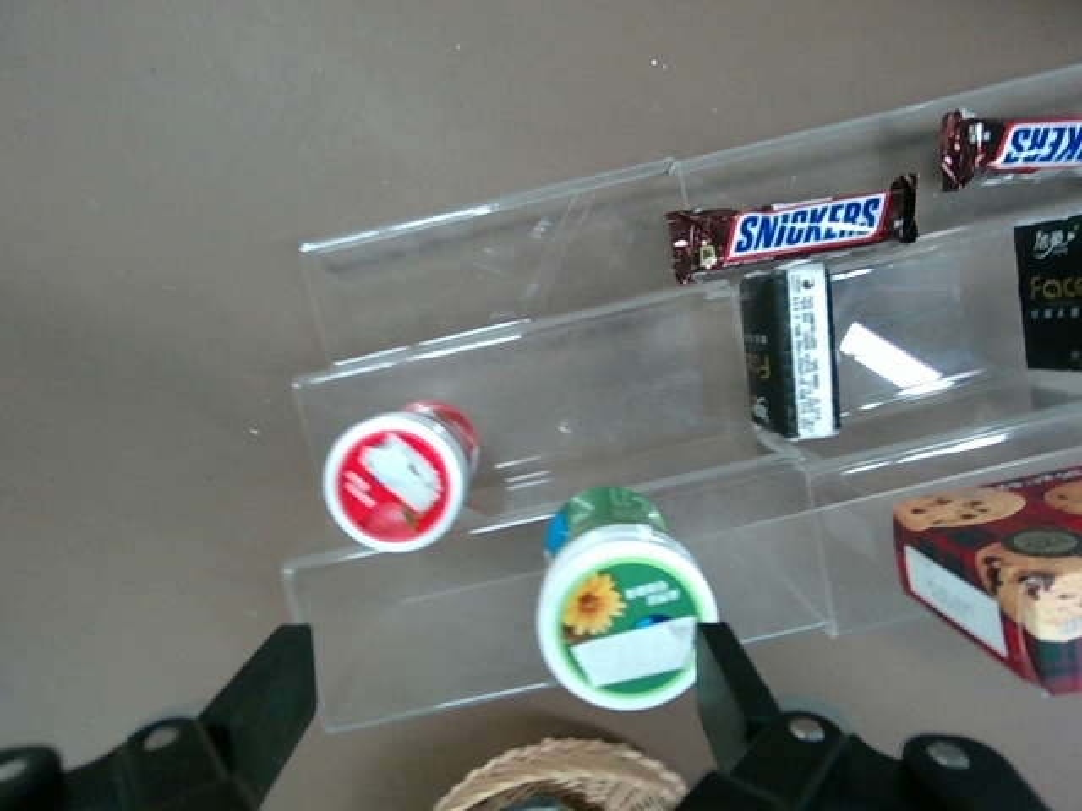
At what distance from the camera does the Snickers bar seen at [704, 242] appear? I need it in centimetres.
Approximately 37.4 cm

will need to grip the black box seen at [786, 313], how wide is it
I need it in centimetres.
Approximately 4.0 cm

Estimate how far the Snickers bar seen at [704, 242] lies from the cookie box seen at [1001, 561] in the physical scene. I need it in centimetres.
Approximately 22.7 cm

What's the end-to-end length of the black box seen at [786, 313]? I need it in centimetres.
Approximately 7.3 cm

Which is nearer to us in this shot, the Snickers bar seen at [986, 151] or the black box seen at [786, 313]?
The black box

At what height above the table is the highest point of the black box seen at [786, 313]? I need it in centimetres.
Approximately 14.3 cm

